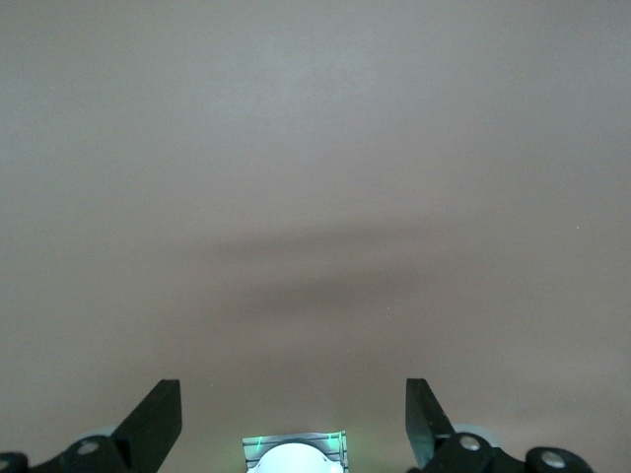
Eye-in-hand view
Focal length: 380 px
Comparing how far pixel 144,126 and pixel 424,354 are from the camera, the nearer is pixel 144,126.
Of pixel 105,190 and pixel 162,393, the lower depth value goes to pixel 162,393.
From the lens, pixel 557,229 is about 626 mm away.
